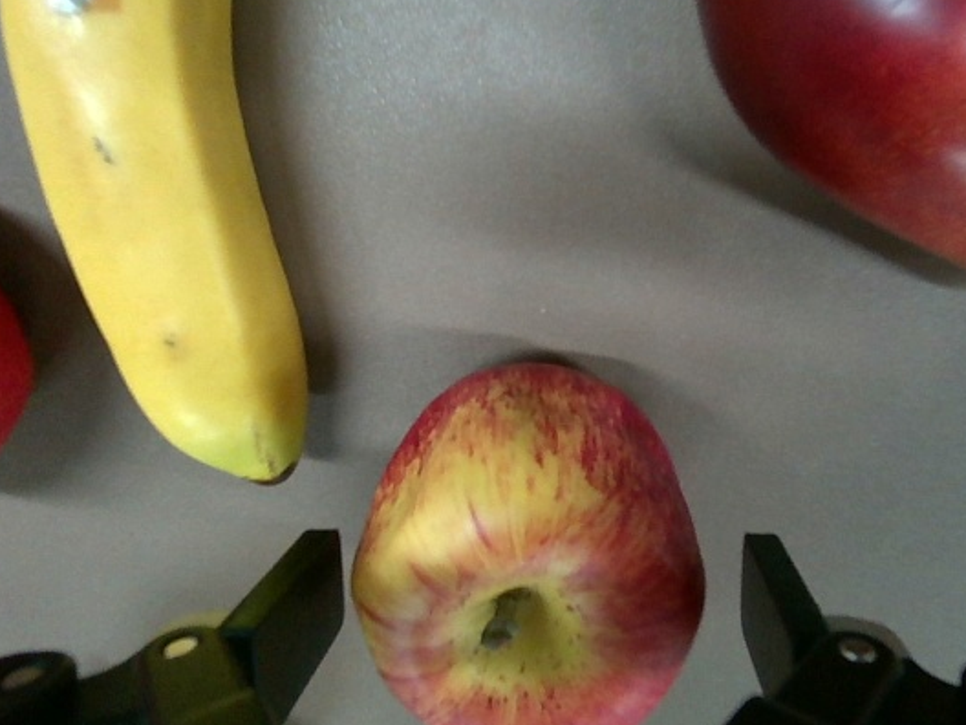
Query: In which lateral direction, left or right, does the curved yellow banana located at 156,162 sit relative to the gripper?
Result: Left
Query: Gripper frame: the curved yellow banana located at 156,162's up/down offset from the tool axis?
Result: 9.2 cm up
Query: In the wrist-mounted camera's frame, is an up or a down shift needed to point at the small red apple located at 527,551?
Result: Up
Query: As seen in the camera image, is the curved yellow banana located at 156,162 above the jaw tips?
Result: Yes
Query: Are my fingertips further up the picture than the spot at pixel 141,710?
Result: Yes
